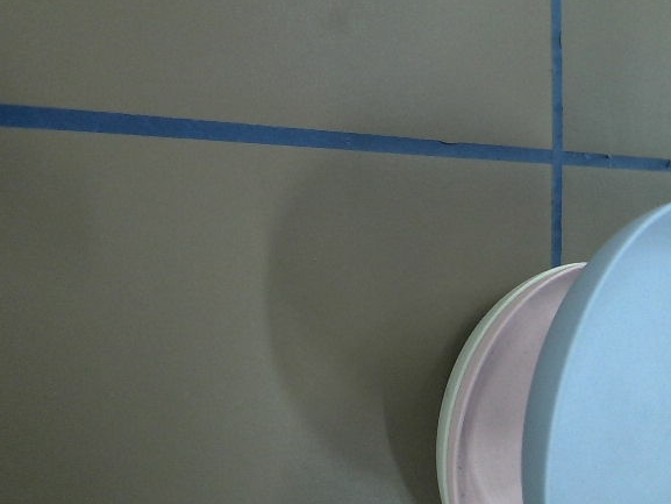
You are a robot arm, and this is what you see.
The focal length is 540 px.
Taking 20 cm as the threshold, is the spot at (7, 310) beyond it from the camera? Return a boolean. true
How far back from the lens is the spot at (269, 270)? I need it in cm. 29.4 cm
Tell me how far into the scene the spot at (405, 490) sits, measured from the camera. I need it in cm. 33.6 cm
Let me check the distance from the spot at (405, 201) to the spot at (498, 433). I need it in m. 0.160 m
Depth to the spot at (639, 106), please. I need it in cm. 42.1 cm
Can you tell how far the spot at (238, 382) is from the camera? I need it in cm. 28.9 cm
